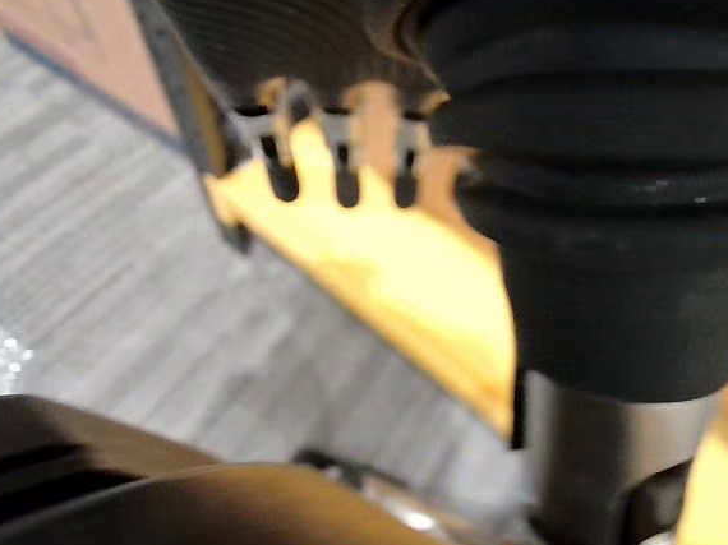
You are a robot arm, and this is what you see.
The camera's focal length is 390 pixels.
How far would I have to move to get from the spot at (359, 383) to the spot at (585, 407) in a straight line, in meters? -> It comes to 0.528 m.
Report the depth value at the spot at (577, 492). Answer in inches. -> That's 4.6 in.
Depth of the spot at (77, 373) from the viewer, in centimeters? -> Estimated at 54.5 cm.
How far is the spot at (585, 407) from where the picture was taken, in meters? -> The spot at (585, 407) sits about 0.099 m away.
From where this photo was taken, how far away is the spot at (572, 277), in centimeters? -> It's 7.9 cm away.
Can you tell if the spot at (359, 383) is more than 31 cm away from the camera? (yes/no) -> yes
